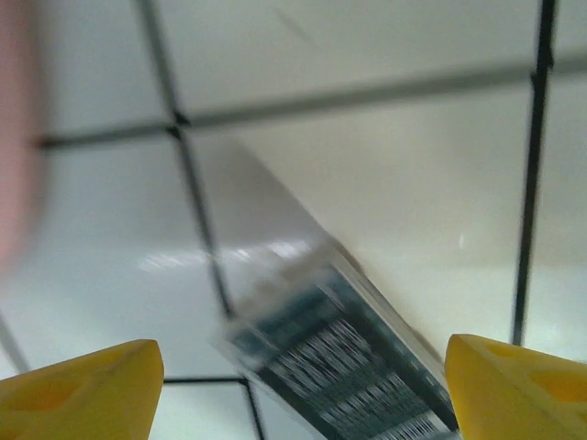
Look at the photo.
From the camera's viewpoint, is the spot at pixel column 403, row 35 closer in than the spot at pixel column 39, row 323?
yes
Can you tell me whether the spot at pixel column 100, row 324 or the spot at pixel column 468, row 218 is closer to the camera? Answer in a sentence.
Out of the spot at pixel column 100, row 324 and the spot at pixel column 468, row 218, closest to the camera is the spot at pixel column 468, row 218.
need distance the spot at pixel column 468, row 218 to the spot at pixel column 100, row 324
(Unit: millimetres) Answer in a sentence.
Taking depth into account, the spot at pixel column 468, row 218 and the spot at pixel column 100, row 324 are 140 mm apart.
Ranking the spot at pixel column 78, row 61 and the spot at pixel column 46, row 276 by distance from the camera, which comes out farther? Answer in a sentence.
Between the spot at pixel column 78, row 61 and the spot at pixel column 46, row 276, the greater distance from the camera belongs to the spot at pixel column 46, row 276.
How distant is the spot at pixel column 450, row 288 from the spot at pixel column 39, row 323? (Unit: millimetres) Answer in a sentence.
A string stretched from the spot at pixel column 39, row 323 to the spot at pixel column 450, row 288 would measure 159 mm.
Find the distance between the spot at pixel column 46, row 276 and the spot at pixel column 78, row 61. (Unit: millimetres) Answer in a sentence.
Taking depth into account, the spot at pixel column 46, row 276 and the spot at pixel column 78, row 61 are 81 mm apart.
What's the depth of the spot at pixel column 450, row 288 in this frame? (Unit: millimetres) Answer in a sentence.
The spot at pixel column 450, row 288 lies at roughly 119 mm from the camera.
